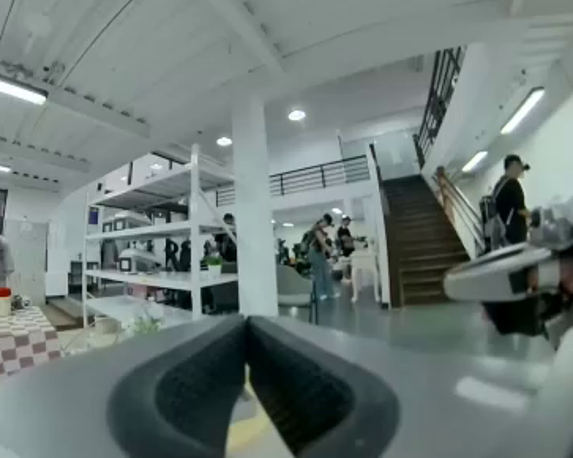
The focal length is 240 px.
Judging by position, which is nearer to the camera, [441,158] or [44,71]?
[44,71]

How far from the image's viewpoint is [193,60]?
1704mm

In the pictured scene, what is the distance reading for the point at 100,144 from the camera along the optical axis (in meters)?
2.798

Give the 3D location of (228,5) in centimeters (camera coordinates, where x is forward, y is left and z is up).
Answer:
(107.0, 30.6, 138.5)

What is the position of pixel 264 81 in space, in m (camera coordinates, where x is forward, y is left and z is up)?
(1.947, 0.166, 1.364)

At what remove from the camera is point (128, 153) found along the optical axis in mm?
2881

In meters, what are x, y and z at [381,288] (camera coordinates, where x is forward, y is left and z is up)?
(3.767, -1.507, -0.947)

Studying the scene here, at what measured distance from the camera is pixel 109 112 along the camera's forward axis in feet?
6.721

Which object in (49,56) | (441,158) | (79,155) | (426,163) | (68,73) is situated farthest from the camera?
(426,163)

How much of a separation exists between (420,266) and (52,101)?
17.778 feet

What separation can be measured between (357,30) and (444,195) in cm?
433.0

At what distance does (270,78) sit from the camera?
1926 mm

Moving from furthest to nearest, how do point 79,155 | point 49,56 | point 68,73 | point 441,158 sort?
point 441,158
point 79,155
point 68,73
point 49,56

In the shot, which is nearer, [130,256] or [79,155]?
[130,256]

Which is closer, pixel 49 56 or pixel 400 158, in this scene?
pixel 49 56

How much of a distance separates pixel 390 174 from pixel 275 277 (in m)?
7.078

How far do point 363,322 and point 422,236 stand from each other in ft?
8.453

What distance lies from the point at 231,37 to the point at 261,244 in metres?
1.736

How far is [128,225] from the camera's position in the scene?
2.142 metres

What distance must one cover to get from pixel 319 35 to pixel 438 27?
1.015 m

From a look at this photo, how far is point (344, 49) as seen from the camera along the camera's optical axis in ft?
5.605

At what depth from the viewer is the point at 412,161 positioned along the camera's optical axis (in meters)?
7.582

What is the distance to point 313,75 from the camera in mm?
1806
